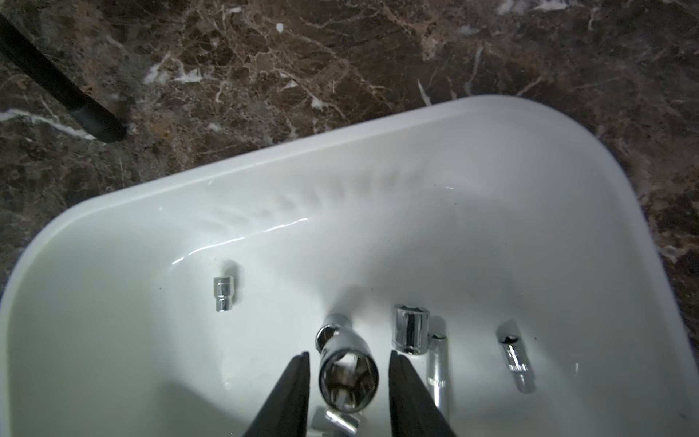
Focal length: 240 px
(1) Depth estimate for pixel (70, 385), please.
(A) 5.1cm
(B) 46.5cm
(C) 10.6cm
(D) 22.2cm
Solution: (C)
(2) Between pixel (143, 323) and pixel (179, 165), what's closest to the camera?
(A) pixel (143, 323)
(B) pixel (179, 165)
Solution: (A)
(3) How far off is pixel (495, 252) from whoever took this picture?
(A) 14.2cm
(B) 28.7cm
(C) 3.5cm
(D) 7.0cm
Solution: (A)
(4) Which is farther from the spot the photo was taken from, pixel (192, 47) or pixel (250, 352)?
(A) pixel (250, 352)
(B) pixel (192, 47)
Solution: (B)
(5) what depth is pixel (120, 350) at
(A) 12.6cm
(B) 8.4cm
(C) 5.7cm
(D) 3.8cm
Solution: (A)
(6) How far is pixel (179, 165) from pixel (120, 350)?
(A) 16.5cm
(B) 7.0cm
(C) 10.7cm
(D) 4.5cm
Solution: (C)
